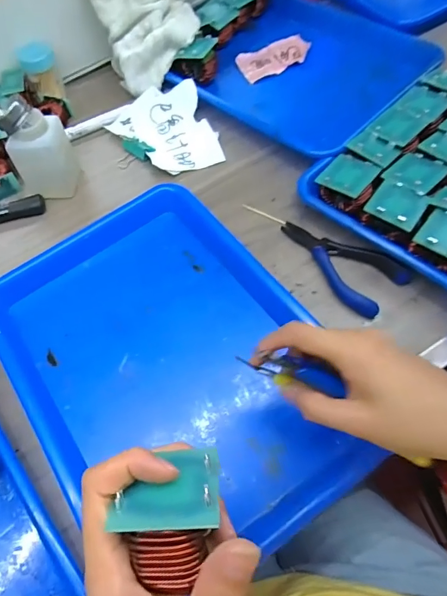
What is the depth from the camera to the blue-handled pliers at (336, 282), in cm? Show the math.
Edges: (281, 226), (413, 278)
Actual span across the view ≈ 14.0 cm
Span in the image = √((413 - 281)² + (278 - 226)²) = 142 px
Focal length ≈ 400 px
Depth = focal length × actual span / span in the image = 400 × 14.0 / 142 = 39.4 cm
